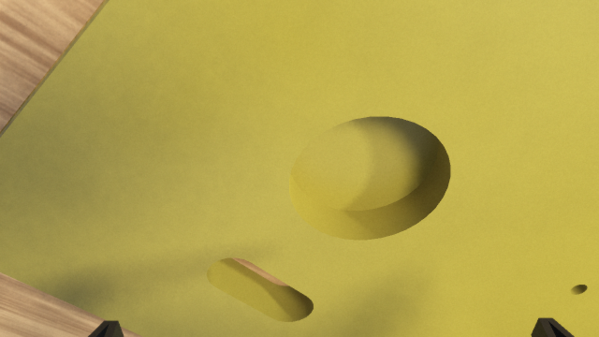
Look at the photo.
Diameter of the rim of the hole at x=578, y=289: 0.005 metres
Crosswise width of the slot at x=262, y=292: 0.016 metres
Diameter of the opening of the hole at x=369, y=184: 0.043 metres
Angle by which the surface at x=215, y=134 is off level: 0°
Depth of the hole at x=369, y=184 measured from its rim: 0.012 metres
